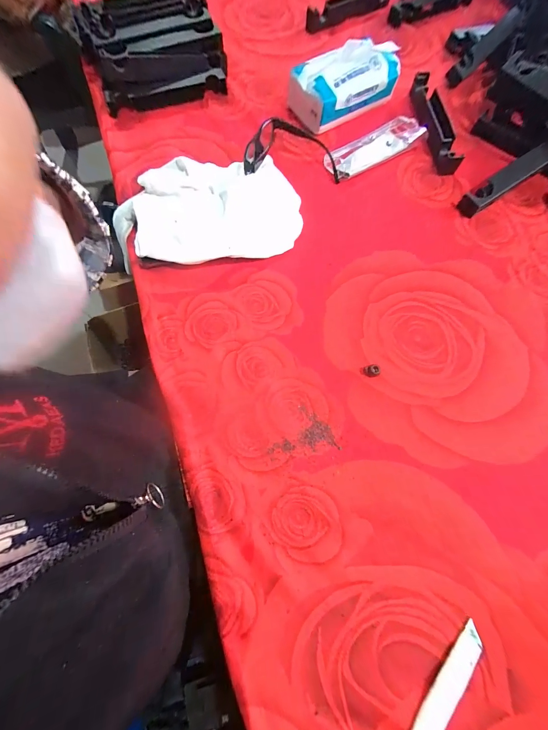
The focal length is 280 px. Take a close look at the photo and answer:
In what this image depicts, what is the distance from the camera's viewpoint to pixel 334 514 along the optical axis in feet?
0.974

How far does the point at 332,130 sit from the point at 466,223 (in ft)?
0.861

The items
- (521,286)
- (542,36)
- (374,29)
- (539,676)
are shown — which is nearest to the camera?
(539,676)

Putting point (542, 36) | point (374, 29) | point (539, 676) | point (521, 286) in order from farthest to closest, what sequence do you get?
point (374, 29)
point (542, 36)
point (521, 286)
point (539, 676)

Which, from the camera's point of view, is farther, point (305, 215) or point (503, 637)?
point (305, 215)

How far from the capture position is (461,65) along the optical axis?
482 mm

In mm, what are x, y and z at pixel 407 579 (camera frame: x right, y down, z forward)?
(132, 212, 280)

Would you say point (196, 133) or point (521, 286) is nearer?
point (521, 286)

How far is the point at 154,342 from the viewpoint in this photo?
0.353 meters

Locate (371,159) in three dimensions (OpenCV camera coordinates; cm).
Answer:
(14.8, -31.3, 42.9)

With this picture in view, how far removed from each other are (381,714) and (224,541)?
19.7cm

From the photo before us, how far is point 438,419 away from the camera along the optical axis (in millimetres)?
330

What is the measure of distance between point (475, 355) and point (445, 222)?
20.4cm

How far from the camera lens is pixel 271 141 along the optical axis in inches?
17.69

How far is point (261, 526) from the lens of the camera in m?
0.286

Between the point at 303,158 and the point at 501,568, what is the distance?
1.918ft

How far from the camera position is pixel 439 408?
0.334 meters

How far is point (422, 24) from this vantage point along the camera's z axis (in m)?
0.547

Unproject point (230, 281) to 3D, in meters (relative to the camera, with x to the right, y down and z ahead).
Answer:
(-0.059, -0.112, 0.380)

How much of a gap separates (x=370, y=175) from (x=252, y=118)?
0.227 metres

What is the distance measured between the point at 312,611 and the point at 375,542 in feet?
0.291

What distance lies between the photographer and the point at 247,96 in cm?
48.5

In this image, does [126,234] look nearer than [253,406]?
No
